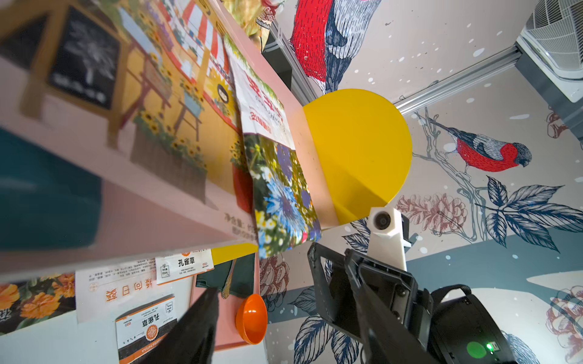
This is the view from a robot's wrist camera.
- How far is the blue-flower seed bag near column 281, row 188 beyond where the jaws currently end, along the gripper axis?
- 6.3 centimetres
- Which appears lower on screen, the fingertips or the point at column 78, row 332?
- the point at column 78, row 332
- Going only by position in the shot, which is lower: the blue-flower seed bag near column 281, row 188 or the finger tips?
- the finger tips
